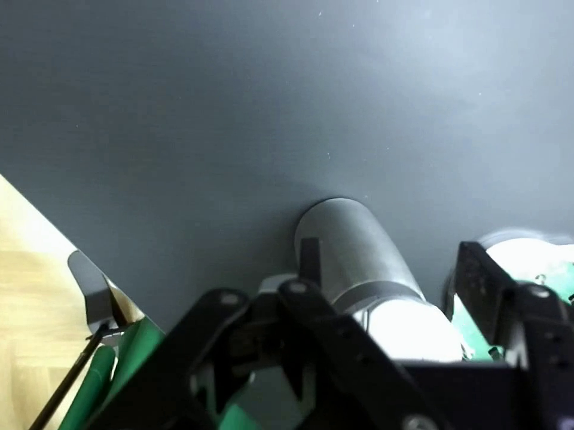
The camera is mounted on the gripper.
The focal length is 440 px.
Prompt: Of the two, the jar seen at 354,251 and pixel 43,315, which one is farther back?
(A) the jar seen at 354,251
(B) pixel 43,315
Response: B

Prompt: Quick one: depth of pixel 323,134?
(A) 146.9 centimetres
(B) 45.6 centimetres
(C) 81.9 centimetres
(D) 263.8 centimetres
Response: B

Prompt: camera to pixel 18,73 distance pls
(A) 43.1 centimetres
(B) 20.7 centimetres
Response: A

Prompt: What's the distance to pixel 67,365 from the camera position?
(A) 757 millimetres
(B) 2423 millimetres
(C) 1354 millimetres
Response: C

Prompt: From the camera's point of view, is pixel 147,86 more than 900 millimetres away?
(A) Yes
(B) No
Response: B

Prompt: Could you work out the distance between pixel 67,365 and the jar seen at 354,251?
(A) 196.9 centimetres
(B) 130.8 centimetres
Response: B

